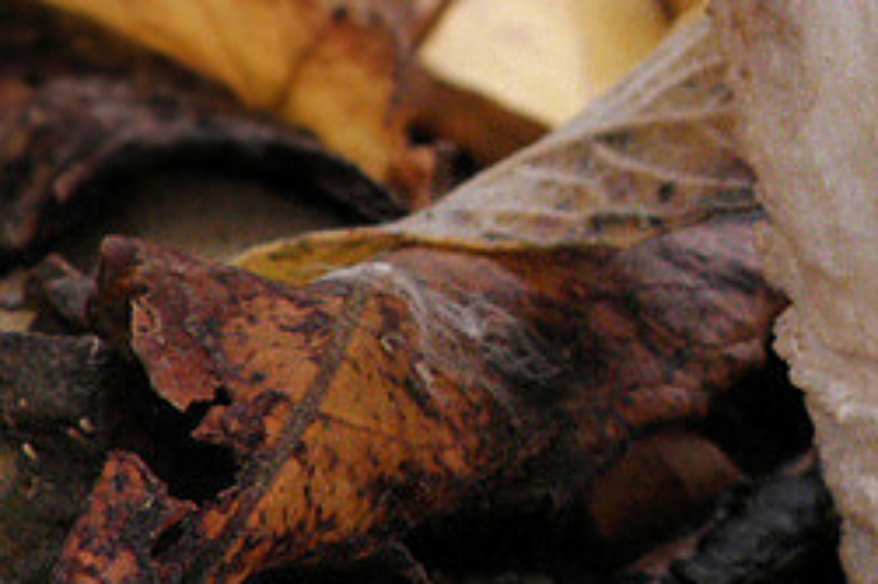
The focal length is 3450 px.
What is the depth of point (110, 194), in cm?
23.1
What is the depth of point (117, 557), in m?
0.185
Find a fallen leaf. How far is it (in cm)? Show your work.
Location: (369, 410)
Edge pixels: (61, 557), (746, 257)
Apparent size = sqrt((746 - 61)^2 + (557 - 257)^2) = 748 px
Real size: about 4.3 cm
Distance from the camera = focal length * real size / apparent size = 3450 * 4.3 / 748 = 19.8 cm
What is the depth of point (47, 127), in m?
0.232
